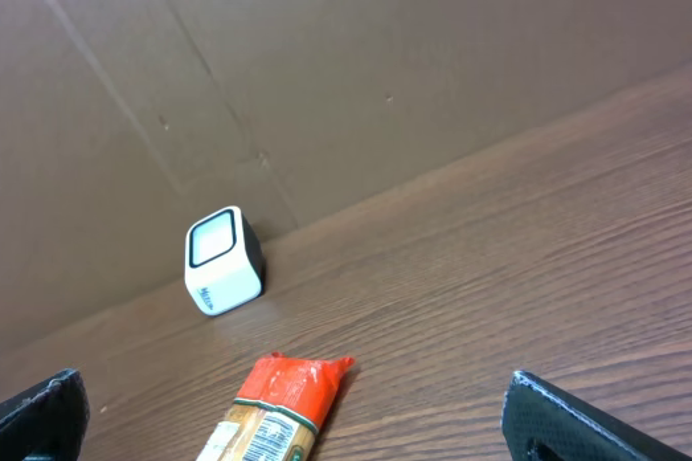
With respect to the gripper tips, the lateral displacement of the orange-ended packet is 2 cm to the left.
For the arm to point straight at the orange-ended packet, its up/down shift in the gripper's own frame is 18 cm down.
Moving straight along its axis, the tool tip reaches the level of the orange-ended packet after 14 cm.
